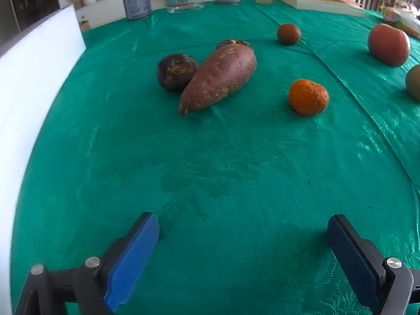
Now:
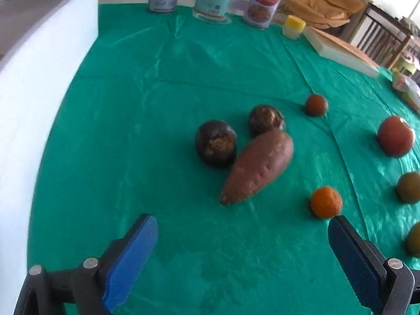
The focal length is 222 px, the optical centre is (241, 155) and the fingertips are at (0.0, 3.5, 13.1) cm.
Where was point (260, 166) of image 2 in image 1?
[211, 68]
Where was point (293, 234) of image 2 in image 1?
[274, 134]
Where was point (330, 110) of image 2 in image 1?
[310, 39]
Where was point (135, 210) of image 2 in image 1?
[106, 144]
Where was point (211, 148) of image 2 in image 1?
[170, 74]
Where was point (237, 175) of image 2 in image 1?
[191, 82]
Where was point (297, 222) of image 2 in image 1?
[277, 122]
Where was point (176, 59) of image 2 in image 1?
[152, 40]
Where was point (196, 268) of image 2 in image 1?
[156, 180]
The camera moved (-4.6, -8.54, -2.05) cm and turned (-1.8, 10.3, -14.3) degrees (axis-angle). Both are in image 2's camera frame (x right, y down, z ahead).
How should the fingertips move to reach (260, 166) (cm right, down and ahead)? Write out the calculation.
Same point in image 1: (211, 68)
Lens distortion: small
With the camera's turn undone = (211, 68) rotated by (1.8, -10.3, 14.3) degrees = (194, 47)
Shift in y = 47 − 166 = -119 px
Pixels from centre = 47 − 155 = -108 px
Depth = (focal length × move down − pixels from centre × move ahead) / shift = (222 × (-8.54) − (-108) × (-2.05)) / (-119) = (-1895.88 − 221.4) / (-119) = -2117.28 / (-119) = 17.8 cm
Right of the camera = (x − centre x) × depth / focal length = (260 − 241) × 17.8 / 222 = 1.5 cm
Down from the camera = (y − centre y) × depth / focal length = (166 − 155) × 17.8 / 222 = 0.9 cm
Offset = (right, down, depth) − fingertips = (1.5, 0.9, 17.8) − (0.0, 3.5, 13.1) = (1.5, -2.6, 4.7) cm
Between the fingers? no
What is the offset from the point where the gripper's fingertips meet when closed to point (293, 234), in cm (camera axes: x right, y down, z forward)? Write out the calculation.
Same point in image 1: (274, 134)
Lens distortion: small
With the camera's turn undone = (274, 134) rotated by (1.8, -10.3, 14.3) degrees = (239, 131)
Shift in y = 131 − 234 = -103 px
Pixels from centre = 131 − 155 = -24 px
Depth = (focal length × move down − pixels from centre × move ahead) / shift = (222 × (-8.54) − (-24) × (-2.05)) / (-103) = (-1895.88 − 49.2) / (-103) = -1945.08 / (-103) = 18.9 cm
Right of the camera ≈ 4.7 cm
Down from the camera ≈ 7.2 cm
Offset = (right, down, depth) − fingertips = (4.7, 7.2, 18.9) − (0.0, 3.5, 13.1) = (4.7, 3.7, 5.8) cm
Between the fingers? no
